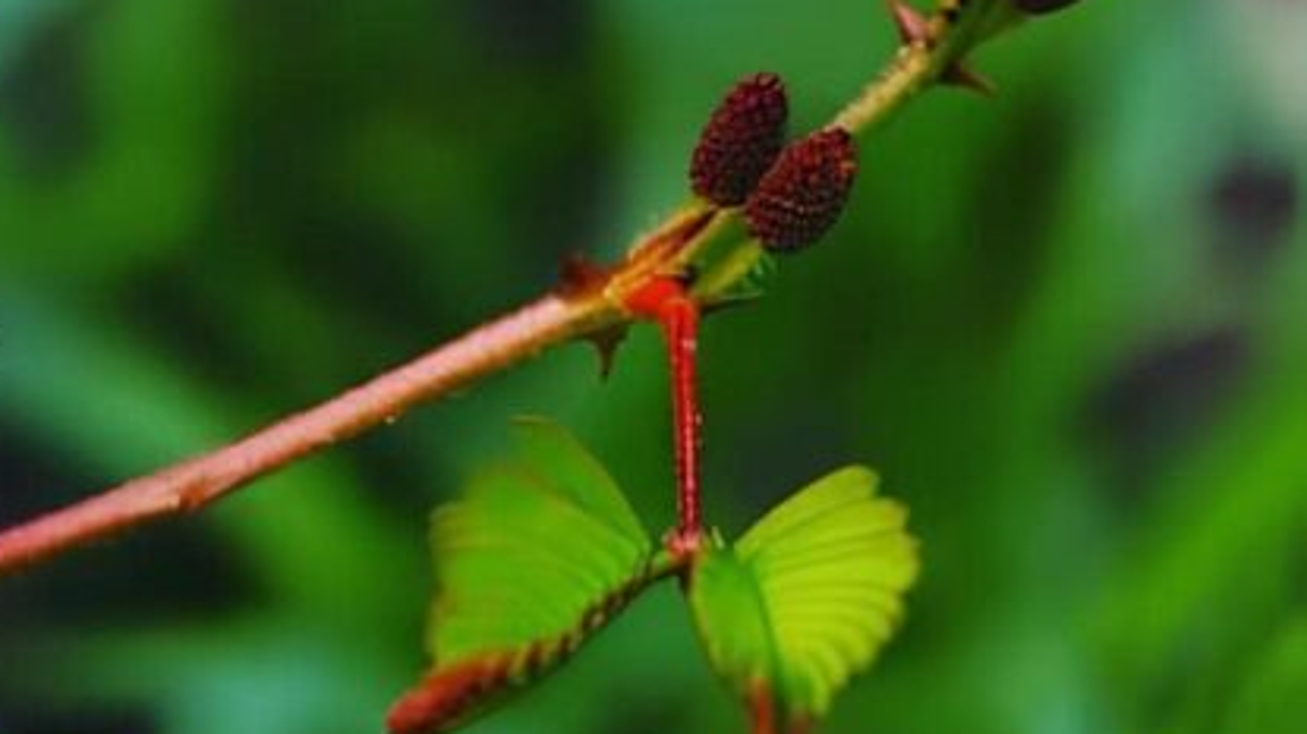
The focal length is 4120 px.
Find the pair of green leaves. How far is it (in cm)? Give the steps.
Position in the image: (603, 559)
Edge pixels: (439, 596), (911, 584)
Size in the image = √((911 - 439)² + (596 - 584)²) = 472 px
Physical size ≈ 1.7 cm
Depth = focal length · physical size / size in the image = 4120 · 1.7 / 472 = 14.8 cm
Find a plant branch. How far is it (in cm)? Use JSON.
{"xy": [486, 344], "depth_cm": 15.7}
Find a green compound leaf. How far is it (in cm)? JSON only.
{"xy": [524, 578], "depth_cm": 14.9}
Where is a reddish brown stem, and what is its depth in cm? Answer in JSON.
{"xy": [288, 439], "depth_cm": 15.7}
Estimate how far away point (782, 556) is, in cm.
15.2
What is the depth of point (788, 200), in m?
0.150
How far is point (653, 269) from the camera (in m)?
0.158
